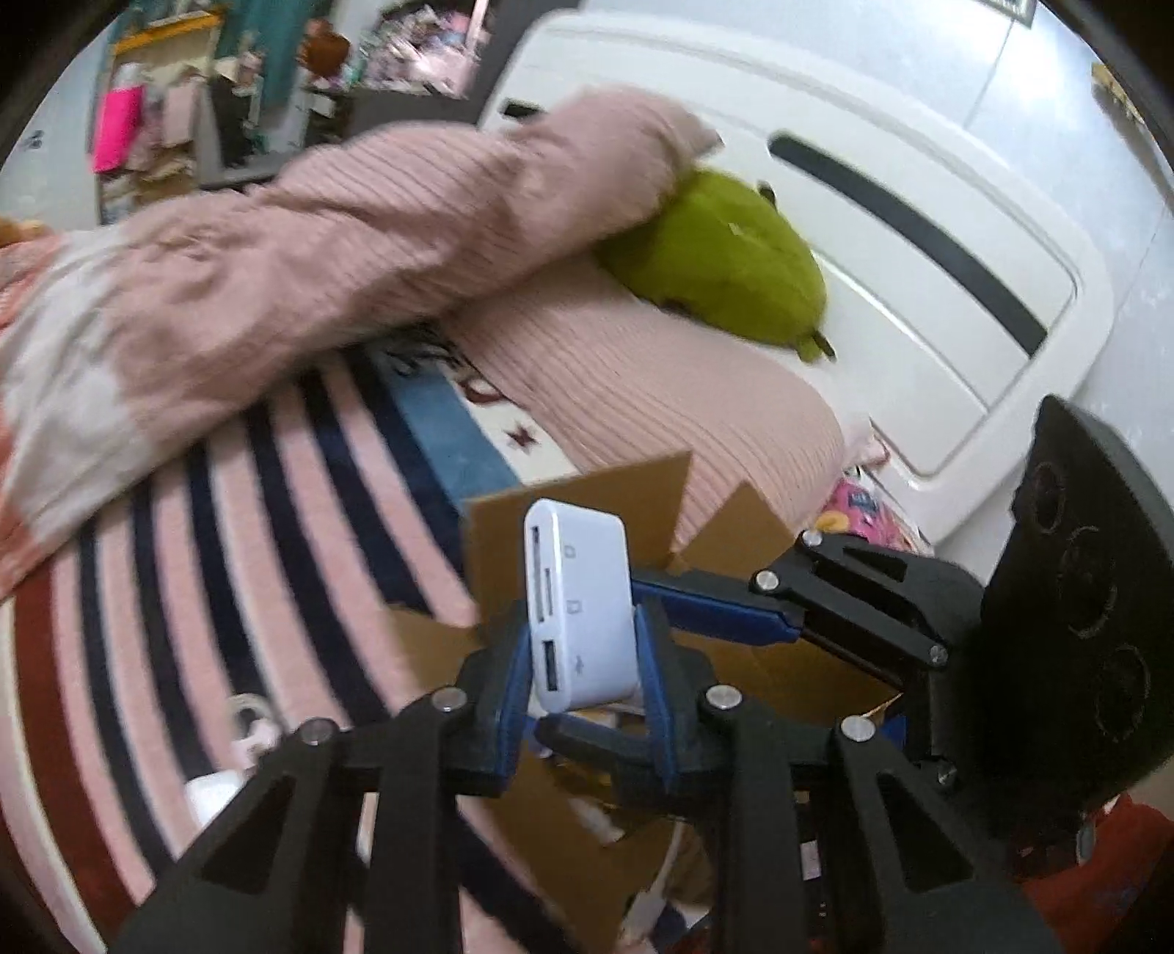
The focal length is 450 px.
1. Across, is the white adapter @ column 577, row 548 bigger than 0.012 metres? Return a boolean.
True
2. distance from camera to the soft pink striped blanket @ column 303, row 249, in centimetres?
28.8 centimetres
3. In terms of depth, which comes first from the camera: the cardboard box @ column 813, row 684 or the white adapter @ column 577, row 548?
The white adapter
